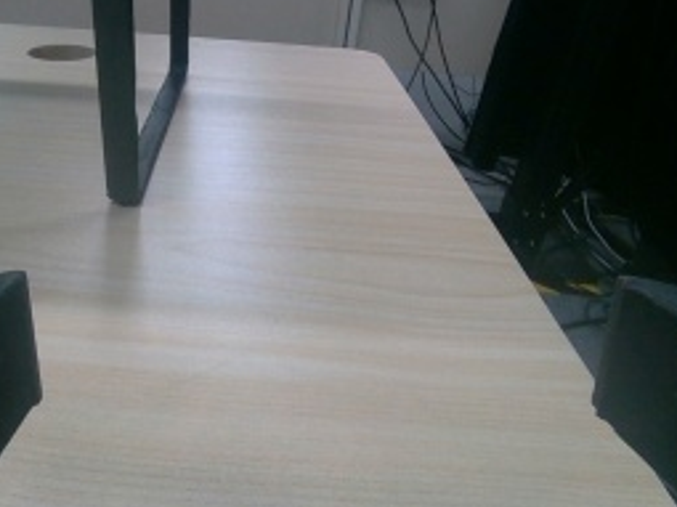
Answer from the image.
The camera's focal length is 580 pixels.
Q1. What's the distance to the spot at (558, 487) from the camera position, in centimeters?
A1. 15.4 centimeters

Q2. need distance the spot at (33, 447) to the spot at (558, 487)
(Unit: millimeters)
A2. 132 millimeters

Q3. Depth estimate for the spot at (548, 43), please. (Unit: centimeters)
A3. 129.2 centimeters

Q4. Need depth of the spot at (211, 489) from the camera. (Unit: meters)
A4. 0.133 meters

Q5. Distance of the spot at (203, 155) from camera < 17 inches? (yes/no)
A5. yes

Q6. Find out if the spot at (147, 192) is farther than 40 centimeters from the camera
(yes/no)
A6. no

